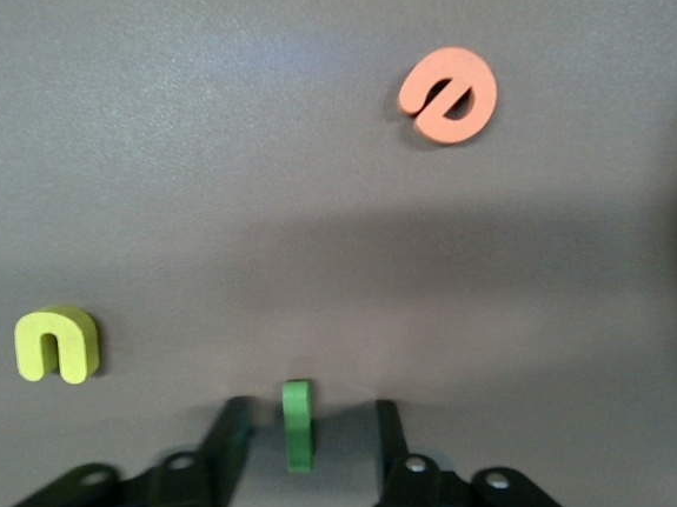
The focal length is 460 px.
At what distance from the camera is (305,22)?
0.13 metres

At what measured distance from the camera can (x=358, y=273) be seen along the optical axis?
0.15m

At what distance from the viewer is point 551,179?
0.453 ft

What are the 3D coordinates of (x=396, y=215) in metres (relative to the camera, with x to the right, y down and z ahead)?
(0.018, -0.012, 0.142)

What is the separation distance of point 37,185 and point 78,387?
0.230 feet

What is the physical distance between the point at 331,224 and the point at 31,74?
10.3cm

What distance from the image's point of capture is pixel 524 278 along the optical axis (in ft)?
0.47

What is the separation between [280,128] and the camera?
0.457ft

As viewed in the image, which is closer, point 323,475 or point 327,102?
point 327,102

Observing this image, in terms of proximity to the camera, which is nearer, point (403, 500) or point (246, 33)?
point (403, 500)

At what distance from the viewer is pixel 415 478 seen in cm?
10.9

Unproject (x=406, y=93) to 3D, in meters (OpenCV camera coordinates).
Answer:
(0.019, -0.046, 0.130)

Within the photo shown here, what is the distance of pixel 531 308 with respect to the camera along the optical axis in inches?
5.71

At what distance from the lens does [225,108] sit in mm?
139

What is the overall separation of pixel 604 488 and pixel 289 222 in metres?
0.14

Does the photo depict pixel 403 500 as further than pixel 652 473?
No

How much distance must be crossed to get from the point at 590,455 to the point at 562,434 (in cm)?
1.3

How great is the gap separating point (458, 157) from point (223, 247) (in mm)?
79

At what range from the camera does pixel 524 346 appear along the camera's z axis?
0.15m

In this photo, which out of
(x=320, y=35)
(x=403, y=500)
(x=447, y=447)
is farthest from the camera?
(x=447, y=447)

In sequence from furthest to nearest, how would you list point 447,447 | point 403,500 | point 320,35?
point 447,447
point 320,35
point 403,500

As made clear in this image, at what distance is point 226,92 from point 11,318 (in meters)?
0.11

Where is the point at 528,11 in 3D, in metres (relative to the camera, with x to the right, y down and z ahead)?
(0.054, -0.070, 0.130)
